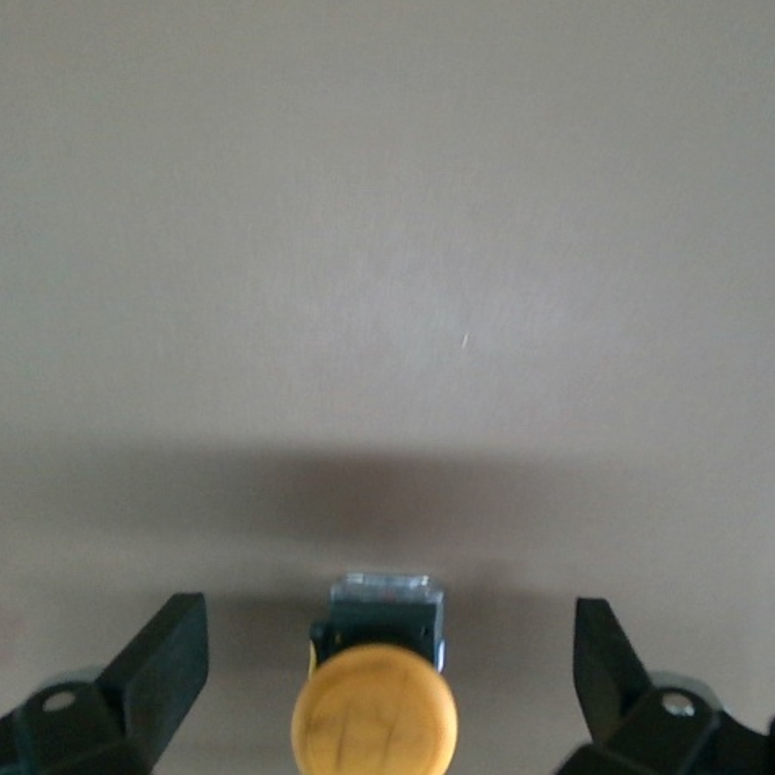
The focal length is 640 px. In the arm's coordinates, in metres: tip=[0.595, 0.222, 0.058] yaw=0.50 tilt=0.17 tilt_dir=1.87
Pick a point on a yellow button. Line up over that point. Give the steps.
Yellow button: pixel (375, 710)
Spot straight below the gripper: (401, 562)
Offset right in the picture: about -0.006 m
Offset up in the picture: about -0.017 m
Picture right, in the arm's axes = (cos(yaw), sin(yaw)) = (cos(0.50), sin(0.50)) = (0.878, 0.479)
Picture up, in the arm's axes = (-sin(yaw), cos(yaw)) = (-0.479, 0.878)
Move = offset right * picture right + offset up * picture up = -0.006 * (0.878, 0.479) + (-0.017) * (-0.479, 0.878) = (0.003, -0.018) m
Target = tip + move = (0.595, 0.222) + (0.003, -0.018) = (0.598, 0.204) m
Distance to move = sqrt(0.003^2 + (-0.018)^2) = 0.018 m
Lined up to begin with (within 0.02 m)? 0.018 < 0.02, so yes
